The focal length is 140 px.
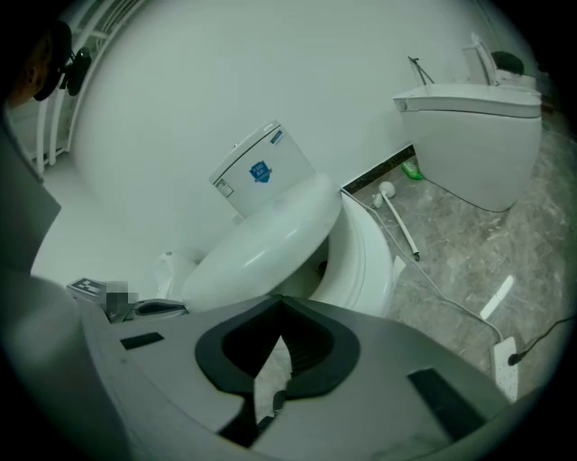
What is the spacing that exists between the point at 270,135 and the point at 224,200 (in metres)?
0.65

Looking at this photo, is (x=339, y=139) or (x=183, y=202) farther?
(x=183, y=202)

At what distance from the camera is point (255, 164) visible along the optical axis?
0.44 meters

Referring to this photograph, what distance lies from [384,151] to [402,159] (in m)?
0.20

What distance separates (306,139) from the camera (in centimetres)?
74.3

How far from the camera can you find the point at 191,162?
2.441 ft

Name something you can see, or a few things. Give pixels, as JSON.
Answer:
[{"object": "bowl", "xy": [369, 257]}]

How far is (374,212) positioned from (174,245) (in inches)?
65.08

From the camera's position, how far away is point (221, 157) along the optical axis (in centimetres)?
75.6

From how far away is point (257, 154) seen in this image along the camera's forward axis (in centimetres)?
42.5

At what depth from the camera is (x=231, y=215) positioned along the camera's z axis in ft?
3.22

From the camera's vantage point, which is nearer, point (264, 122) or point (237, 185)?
point (237, 185)

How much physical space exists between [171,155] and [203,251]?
852mm

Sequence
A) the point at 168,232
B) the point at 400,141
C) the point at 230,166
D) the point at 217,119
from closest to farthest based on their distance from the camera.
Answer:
the point at 230,166
the point at 217,119
the point at 400,141
the point at 168,232

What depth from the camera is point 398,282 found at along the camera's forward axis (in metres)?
0.42

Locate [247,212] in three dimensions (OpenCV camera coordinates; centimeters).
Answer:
(-15.3, -6.5, 53.9)

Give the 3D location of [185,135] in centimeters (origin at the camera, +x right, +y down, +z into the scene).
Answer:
(-63.2, -59.2, 64.3)

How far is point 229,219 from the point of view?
3.273 ft
